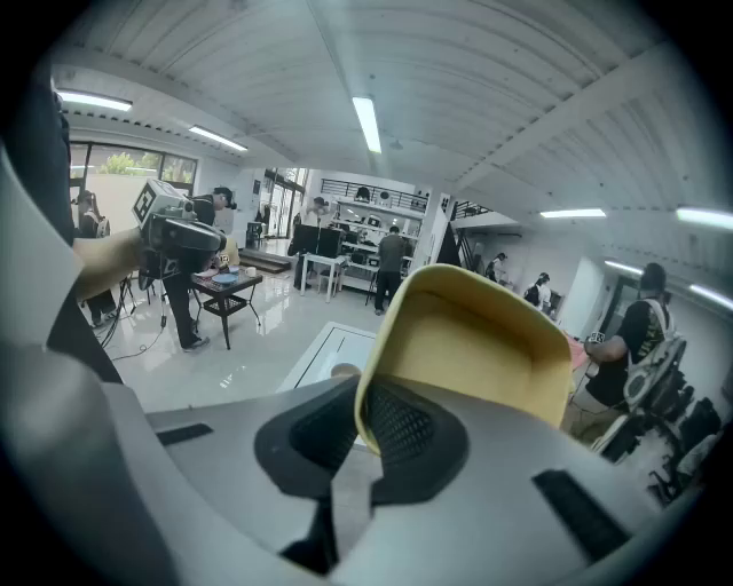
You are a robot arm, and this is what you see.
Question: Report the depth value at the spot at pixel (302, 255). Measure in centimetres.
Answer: 281.3 centimetres

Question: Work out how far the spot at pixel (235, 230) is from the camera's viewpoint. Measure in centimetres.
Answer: 410.1 centimetres

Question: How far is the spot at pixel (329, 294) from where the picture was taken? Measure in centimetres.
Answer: 294.0 centimetres

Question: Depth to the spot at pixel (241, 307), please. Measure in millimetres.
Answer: 1663 millimetres

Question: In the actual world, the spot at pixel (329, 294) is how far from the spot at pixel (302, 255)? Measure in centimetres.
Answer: 80.9 centimetres

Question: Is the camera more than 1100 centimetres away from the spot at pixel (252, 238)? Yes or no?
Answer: No

